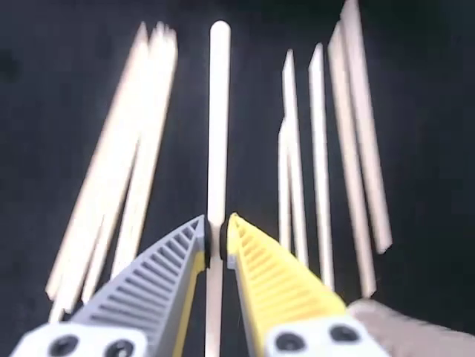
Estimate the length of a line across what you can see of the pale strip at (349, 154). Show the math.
True size ≈ 20.2 cm
Edge pixels: (333, 34), (369, 296)
Apparent size = √((369 − 333)² + (296 − 34)²) = 264 px
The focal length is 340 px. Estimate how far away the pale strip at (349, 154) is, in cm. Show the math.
Distance = focal length × true size / apparent size = 340 × 20.2 / 264 = 26.0 cm
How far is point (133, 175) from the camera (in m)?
0.243
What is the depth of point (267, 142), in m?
0.256
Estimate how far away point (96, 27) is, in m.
0.259
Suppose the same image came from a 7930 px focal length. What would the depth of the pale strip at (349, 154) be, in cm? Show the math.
Distance = focal length × true size / apparent size = 7930 × 20.2 / 264 = 606.8 cm
